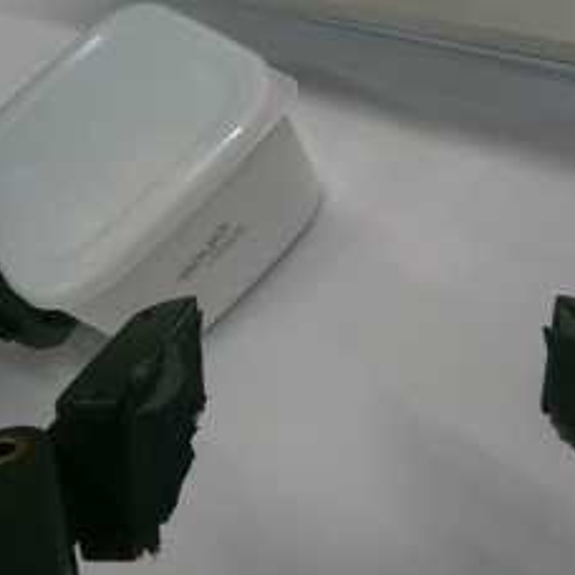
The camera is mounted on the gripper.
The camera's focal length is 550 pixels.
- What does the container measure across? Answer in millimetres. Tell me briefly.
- Around 108 mm across.
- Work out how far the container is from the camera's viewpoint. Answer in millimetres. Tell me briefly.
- Roughly 176 mm.
